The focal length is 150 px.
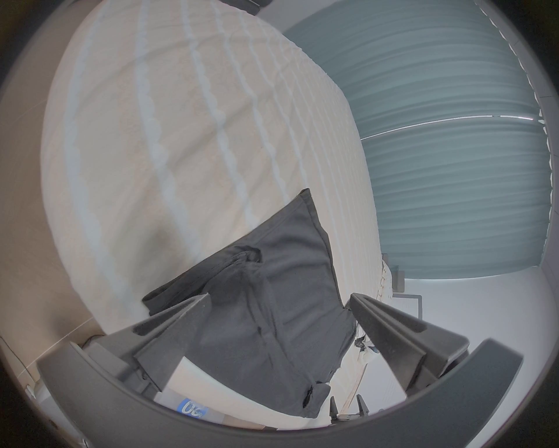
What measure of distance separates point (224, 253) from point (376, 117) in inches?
64.87

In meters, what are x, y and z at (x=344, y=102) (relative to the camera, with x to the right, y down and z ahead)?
(0.447, -0.834, 0.807)

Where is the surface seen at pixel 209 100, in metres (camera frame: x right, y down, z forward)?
(-0.085, -0.151, 0.142)

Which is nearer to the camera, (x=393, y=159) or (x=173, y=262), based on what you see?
(x=173, y=262)

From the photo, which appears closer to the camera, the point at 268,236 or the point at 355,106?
the point at 268,236

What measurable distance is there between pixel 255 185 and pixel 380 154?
1519 mm

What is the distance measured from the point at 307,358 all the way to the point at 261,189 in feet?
1.155

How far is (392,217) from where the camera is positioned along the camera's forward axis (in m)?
1.342

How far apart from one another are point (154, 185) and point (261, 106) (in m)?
0.206

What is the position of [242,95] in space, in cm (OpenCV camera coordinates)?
(-5.5, -19.1, 17.9)

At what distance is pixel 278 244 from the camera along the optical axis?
0.214 meters

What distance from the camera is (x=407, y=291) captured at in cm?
137.7

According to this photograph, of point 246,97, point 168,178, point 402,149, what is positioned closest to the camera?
point 168,178

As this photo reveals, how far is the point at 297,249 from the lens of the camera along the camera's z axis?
244 mm

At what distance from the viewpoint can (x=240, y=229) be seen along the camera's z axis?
176 millimetres

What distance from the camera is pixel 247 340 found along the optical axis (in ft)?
0.530

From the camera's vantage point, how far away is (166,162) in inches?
4.45

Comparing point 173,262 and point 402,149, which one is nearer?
point 173,262

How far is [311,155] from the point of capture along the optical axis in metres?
0.322

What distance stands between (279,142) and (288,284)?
23.3cm

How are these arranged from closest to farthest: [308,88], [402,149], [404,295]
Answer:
[308,88], [402,149], [404,295]

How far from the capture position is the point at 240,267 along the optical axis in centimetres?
16.6

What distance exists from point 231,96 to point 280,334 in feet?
1.167
